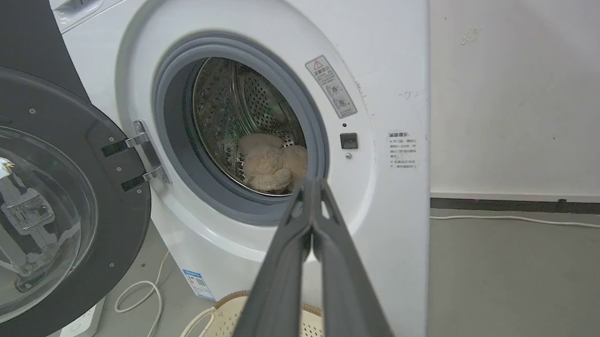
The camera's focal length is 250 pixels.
| depth at the spot at (357, 161) | 34cm |
| camera range to the spot at (531, 304) | 53cm |
| the spot at (305, 61)/the spot at (99, 151) farther from lens | the spot at (99, 151) |
| Euclidean distance the spot at (305, 61) to the spot at (357, 161) | 15cm |
| sensor-to-spot at (498, 257) distance | 66cm |
| the spot at (226, 109) camera depth | 61cm |
| camera-to-spot at (221, 226) distance | 55cm |
